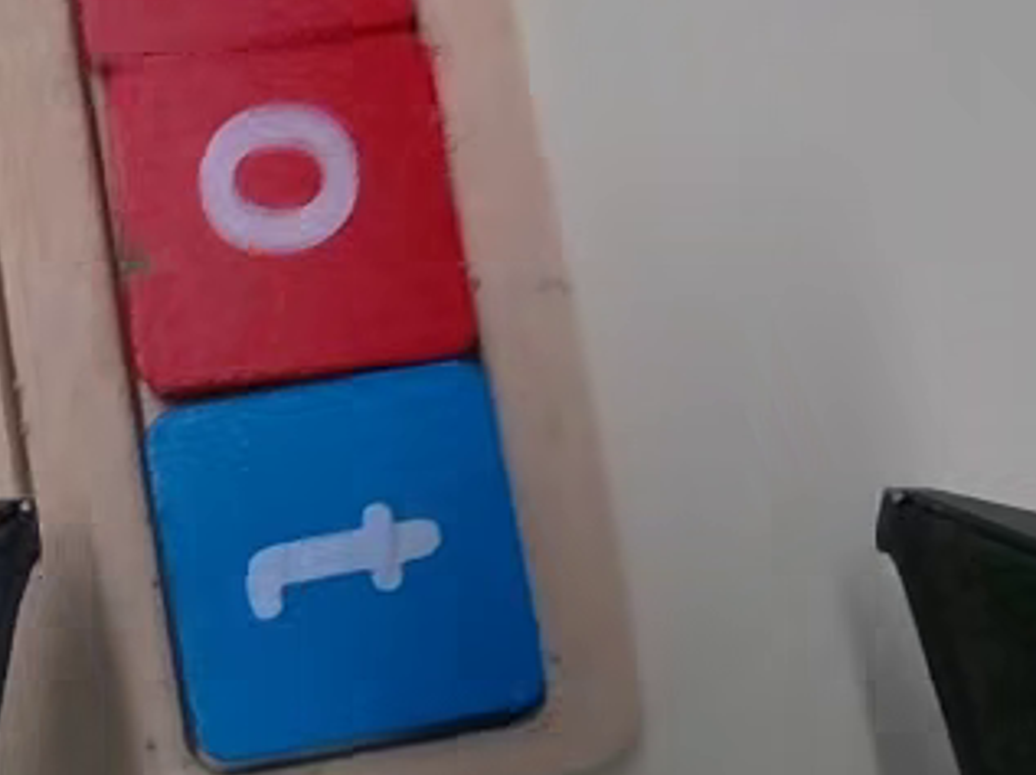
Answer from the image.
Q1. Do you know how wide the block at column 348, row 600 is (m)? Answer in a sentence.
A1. In reality, the block at column 348, row 600 is 0.032 m wide.

